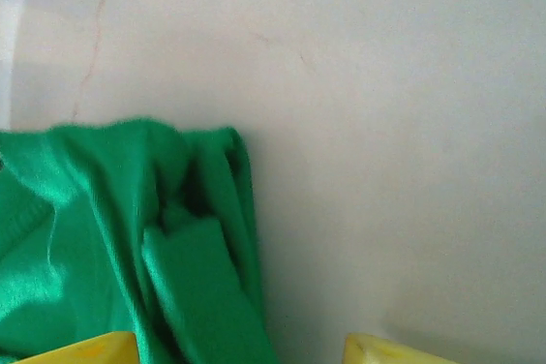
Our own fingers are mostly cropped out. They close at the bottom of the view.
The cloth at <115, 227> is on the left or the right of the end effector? left
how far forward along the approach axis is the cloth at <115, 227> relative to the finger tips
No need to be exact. 1 in
